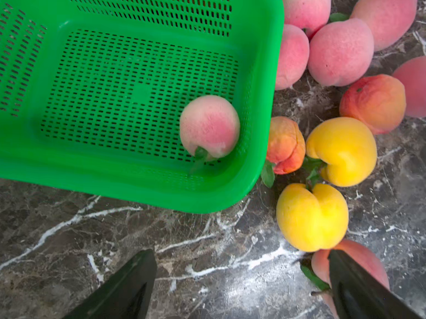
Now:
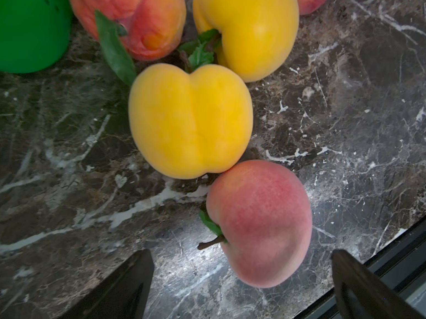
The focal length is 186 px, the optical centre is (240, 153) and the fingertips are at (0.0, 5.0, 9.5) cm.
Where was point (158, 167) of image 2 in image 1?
[295, 246]
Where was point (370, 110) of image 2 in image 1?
out of view
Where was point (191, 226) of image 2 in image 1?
[296, 275]
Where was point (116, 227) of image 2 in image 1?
[251, 269]
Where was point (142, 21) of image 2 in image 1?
[286, 162]
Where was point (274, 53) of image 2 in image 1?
[359, 173]
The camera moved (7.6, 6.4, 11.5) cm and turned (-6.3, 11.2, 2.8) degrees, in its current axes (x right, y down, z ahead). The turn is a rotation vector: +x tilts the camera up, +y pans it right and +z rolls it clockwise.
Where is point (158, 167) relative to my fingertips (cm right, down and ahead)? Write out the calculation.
In image 1: (295, 246)
Lens distortion: small
Without the rotation = (295, 246) rotated by (6.3, -11.2, -2.8) degrees = (259, 217)
Shift in x = 259 - 158 = 101 px
Pixels from centre = 259 - 240 = 19 px
Depth = (focal length * move right - pixels from centre * move ahead) / shift = (186 * 7.6 - 19 * 11.5) / 101 = (1413.6 - 218.5) / 101 = 1195.1 / 101 = 11.8 cm
Right of the camera = (x - centre x) * depth / focal length = (158 - 240) * 11.8 / 186 = -5.2 cm
Down from the camera = (y - centre y) * depth / focal length = (167 - 153) * 11.8 / 186 = 0.9 cm
From the fingertips = (right, down, depth) - fingertips = (-5.2, 0.9, 11.8) - (0.0, 5.0, 9.5) = (-5.2, -4.1, 2.3) cm
Between the fingers? no
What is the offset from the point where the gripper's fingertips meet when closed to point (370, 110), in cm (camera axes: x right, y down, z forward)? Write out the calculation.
In image 1: out of view, so can't triangulate
Depth: about 21.9 cm
Right of the camera: about 15.3 cm
Down from the camera: about -4.8 cm
From the fingertips = (right, down, depth) - fingertips = (15.3, -4.8, 21.9) - (0.0, 5.0, 9.5) = (15.3, -9.8, 12.4) cm
Between the fingers? no
